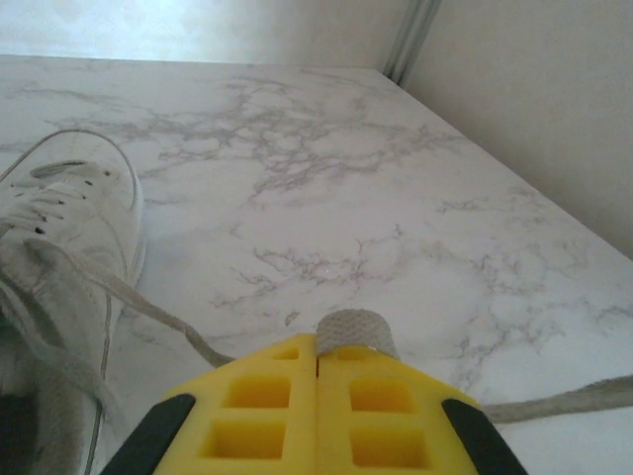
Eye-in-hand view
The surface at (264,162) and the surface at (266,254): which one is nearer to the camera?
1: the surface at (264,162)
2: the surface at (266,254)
2
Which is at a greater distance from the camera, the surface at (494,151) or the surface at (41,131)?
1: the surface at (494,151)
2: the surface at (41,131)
1
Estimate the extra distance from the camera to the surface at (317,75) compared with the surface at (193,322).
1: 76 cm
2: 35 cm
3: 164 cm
2
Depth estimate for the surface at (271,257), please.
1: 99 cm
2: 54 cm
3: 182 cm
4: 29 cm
4
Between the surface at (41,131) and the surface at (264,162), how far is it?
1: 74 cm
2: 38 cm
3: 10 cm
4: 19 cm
4
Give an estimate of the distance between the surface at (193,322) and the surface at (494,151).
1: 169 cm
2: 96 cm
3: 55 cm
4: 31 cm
3
